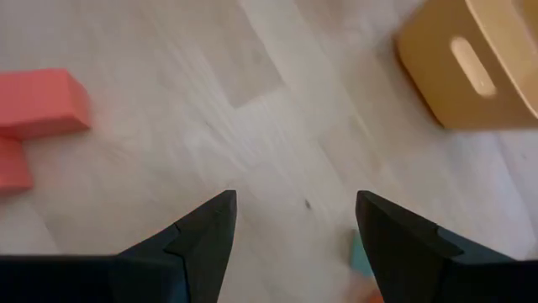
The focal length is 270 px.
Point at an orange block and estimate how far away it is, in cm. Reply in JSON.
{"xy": [44, 97], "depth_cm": 14.7}
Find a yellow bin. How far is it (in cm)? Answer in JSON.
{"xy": [466, 39], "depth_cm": 18.7}
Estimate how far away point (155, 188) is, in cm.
18.4
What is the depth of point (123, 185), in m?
0.18
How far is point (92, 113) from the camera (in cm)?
18.0
